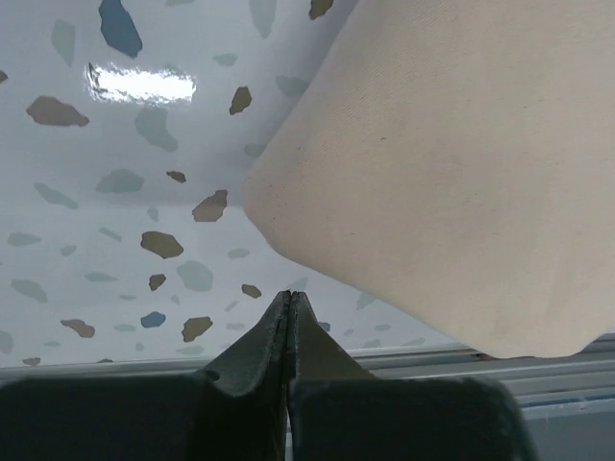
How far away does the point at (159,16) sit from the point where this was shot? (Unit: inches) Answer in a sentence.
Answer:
Measured from the camera, the point at (159,16) is 5.3 in away.
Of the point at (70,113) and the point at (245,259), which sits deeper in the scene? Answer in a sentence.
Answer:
Depth comparison of the point at (70,113) and the point at (245,259): the farther is the point at (245,259).
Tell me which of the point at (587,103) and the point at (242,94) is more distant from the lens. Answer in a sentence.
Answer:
Of the pair the point at (587,103) and the point at (242,94), the one farther out is the point at (242,94).
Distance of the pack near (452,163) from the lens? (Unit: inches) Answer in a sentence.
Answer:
The camera sees the pack near (452,163) at a depth of 5.1 in.
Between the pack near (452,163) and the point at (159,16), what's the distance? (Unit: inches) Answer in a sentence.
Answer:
The 3D distance between the pack near (452,163) and the point at (159,16) comes to 4.6 in.
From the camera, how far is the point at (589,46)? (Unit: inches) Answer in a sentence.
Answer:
The camera sees the point at (589,46) at a depth of 4.5 in.
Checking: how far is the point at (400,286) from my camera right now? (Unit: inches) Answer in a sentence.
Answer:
The point at (400,286) sits 6.2 in from the camera.
